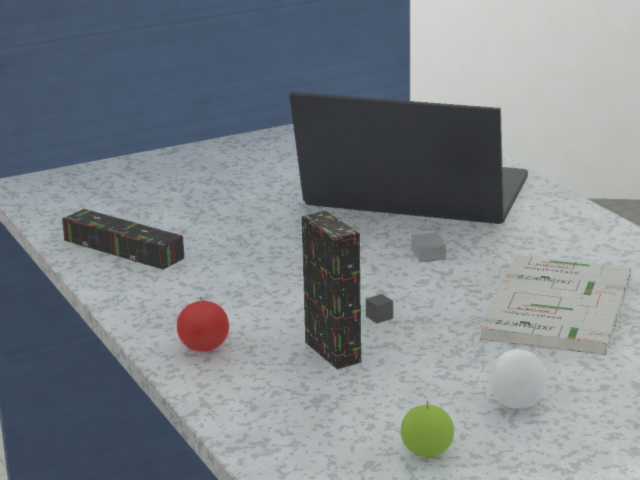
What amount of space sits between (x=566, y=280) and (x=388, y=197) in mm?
374

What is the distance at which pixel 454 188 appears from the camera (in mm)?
2262

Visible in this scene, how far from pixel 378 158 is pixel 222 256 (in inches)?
11.38

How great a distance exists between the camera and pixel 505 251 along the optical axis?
218.4cm

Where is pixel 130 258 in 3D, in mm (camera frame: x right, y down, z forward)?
(-280, 27, 2184)

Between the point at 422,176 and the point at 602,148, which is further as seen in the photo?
the point at 602,148

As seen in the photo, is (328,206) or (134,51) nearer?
(328,206)

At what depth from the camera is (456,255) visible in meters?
2.175

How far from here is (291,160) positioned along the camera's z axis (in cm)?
256.1

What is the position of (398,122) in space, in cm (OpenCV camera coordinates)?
(11.8, -17.6, 221.8)

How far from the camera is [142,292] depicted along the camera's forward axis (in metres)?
2.083

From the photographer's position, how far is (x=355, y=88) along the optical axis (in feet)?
9.112

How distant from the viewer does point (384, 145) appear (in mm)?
2252

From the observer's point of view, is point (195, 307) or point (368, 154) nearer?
point (195, 307)

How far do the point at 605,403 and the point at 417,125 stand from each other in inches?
23.94

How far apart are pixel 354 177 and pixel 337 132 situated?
0.084 meters

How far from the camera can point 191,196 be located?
7.927ft
